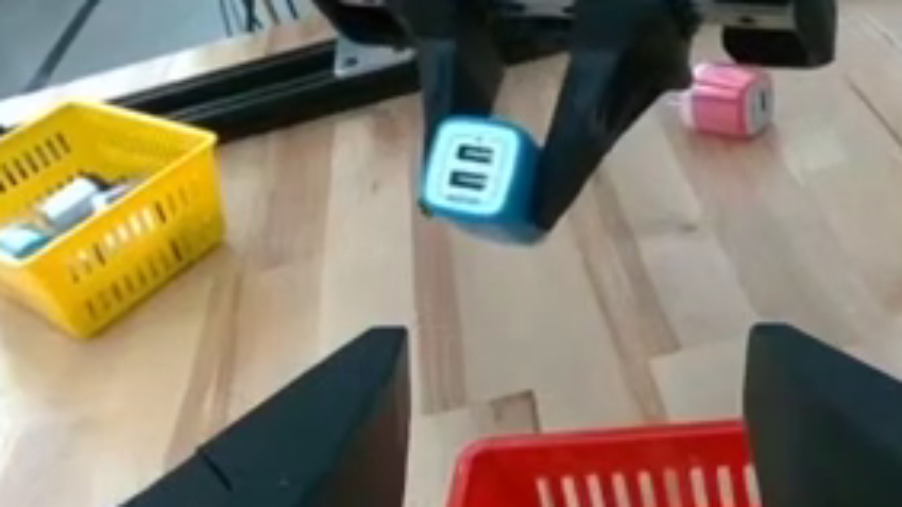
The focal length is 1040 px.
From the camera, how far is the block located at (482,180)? 31.4 cm
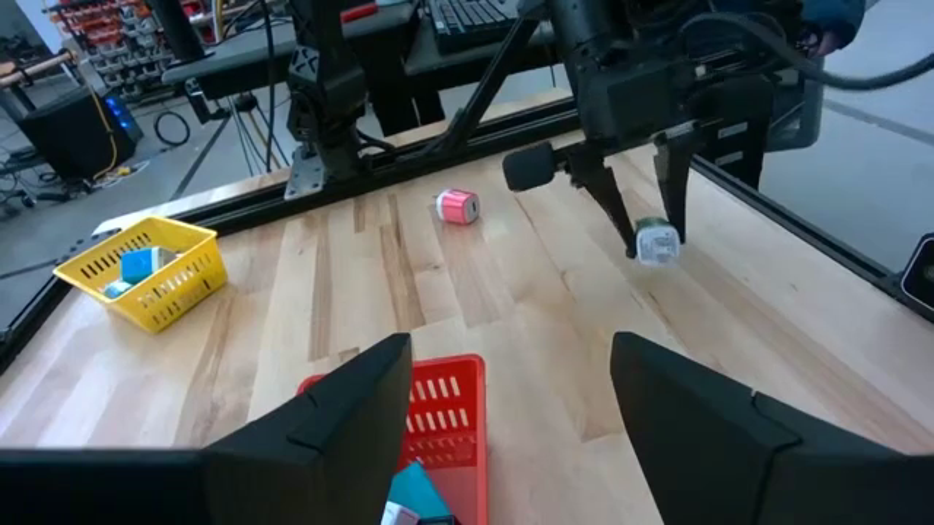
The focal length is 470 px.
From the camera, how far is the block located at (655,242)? 33.5 cm
